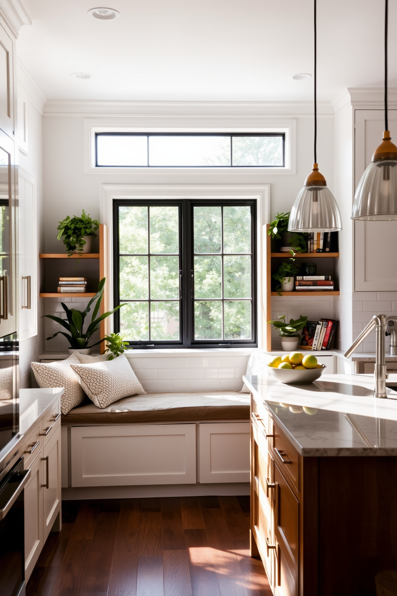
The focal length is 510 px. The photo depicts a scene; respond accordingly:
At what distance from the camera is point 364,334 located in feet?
7.92

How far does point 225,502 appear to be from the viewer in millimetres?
3658

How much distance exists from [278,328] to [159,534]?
2078mm

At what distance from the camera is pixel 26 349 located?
397cm

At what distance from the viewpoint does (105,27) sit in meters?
3.08

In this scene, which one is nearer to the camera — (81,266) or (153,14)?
(153,14)

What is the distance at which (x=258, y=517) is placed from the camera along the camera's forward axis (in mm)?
2662

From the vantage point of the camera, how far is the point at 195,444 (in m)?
3.75

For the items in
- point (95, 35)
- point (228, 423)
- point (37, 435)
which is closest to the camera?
point (37, 435)

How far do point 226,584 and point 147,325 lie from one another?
2432mm

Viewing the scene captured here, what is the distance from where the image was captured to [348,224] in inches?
164

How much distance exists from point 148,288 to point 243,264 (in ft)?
2.95

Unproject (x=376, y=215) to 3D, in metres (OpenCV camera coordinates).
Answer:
(0.63, -0.29, 1.81)

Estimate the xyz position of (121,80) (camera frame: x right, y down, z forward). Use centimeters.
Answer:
(-59, -167, 392)

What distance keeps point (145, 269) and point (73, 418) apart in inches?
61.1

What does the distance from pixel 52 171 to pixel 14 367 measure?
2724mm

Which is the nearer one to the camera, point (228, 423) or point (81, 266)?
point (228, 423)

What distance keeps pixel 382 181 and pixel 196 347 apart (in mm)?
3059

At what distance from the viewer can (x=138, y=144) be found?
4562 mm

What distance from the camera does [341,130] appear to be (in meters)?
4.39

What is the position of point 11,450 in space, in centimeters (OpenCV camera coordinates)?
(-76, 62, 209)

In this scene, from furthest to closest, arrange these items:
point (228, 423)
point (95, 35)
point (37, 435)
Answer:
point (228, 423), point (95, 35), point (37, 435)

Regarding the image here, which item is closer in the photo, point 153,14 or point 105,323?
point 153,14
